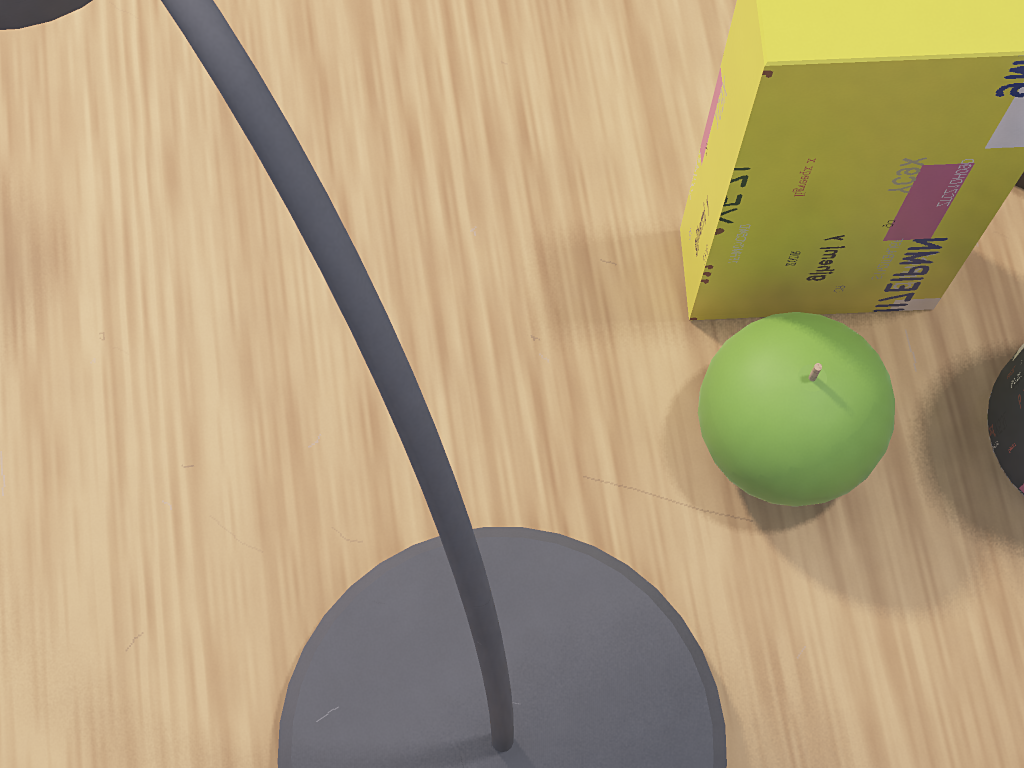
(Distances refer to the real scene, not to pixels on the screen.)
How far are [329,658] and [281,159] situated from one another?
29.8cm

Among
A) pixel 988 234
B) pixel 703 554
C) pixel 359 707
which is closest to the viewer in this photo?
pixel 359 707

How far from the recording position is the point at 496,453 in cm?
58.4

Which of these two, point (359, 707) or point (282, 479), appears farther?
point (282, 479)

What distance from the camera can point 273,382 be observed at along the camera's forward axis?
23.34 inches

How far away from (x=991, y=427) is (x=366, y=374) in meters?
0.23

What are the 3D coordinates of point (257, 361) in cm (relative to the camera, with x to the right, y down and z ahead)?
(-9.3, -0.8, 59.6)

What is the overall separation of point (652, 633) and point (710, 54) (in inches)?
9.36

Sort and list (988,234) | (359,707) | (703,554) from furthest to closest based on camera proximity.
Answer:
(988,234) → (703,554) → (359,707)

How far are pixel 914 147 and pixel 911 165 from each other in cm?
1.2

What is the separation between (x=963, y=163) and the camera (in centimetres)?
49.6

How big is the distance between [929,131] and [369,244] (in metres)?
0.22

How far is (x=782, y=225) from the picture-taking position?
1.739ft

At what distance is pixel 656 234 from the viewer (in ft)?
2.02

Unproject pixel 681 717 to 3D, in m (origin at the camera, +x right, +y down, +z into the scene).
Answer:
(0.056, 0.110, 0.534)

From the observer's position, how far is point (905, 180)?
0.50m

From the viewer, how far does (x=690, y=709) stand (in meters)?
0.54

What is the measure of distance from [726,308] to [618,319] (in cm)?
4.0

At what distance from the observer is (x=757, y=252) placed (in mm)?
549

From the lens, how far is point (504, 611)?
0.55 metres

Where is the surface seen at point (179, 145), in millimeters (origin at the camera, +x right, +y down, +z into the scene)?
(-128, -92, 626)

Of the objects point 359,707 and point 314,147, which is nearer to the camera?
point 359,707

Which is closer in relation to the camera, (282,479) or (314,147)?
(282,479)
